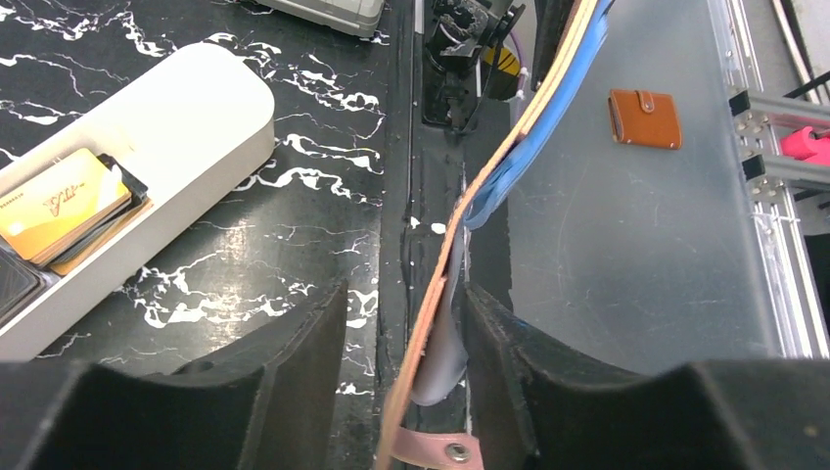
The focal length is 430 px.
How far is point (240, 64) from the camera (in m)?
0.385
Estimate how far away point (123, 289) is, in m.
0.386
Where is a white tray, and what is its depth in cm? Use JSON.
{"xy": [182, 126], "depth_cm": 42.9}
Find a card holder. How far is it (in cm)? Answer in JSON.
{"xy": [644, 112], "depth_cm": 58.0}
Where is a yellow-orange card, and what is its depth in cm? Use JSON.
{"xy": [68, 196], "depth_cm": 33.8}
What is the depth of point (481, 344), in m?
0.106
